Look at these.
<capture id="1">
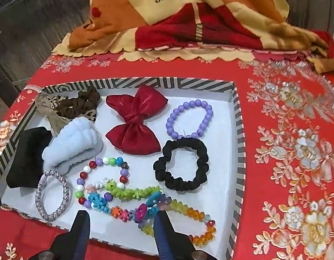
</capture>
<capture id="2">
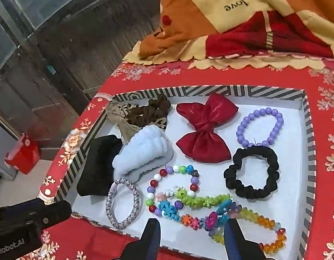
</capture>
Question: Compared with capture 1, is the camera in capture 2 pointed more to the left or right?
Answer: Left

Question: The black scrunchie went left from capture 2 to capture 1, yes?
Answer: Yes

